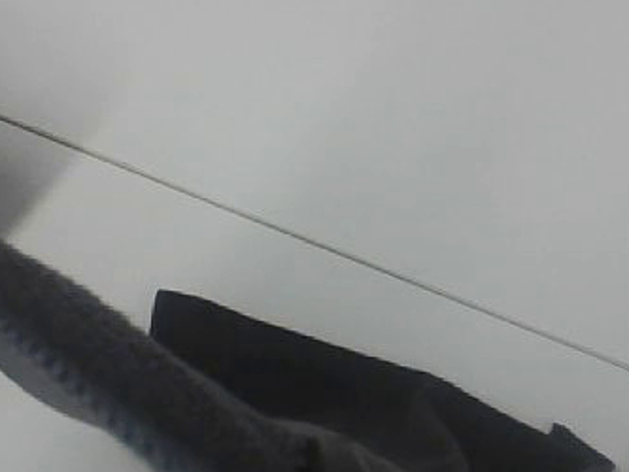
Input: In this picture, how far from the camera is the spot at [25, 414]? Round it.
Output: 63 cm
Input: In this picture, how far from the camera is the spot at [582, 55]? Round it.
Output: 75 cm
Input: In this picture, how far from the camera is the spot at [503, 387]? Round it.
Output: 61 cm
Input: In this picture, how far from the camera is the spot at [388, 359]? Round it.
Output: 63 cm
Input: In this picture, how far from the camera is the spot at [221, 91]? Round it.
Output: 78 cm
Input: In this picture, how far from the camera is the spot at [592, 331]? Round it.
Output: 62 cm
